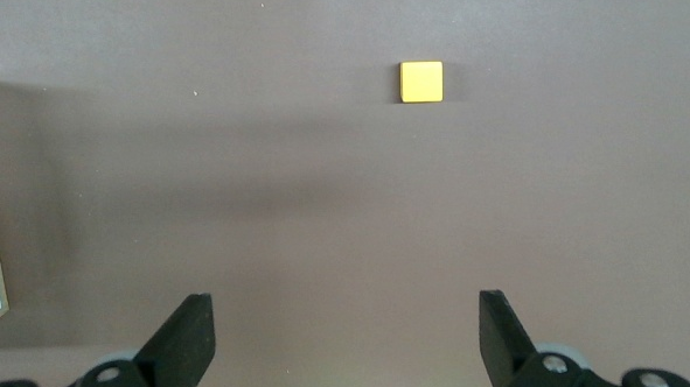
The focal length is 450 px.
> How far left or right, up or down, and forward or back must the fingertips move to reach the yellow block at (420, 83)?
Right 7.2 centimeters; up 7.7 centimeters; forward 43.5 centimeters
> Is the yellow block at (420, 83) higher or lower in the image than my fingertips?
Higher
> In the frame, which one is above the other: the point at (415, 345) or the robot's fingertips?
The robot's fingertips
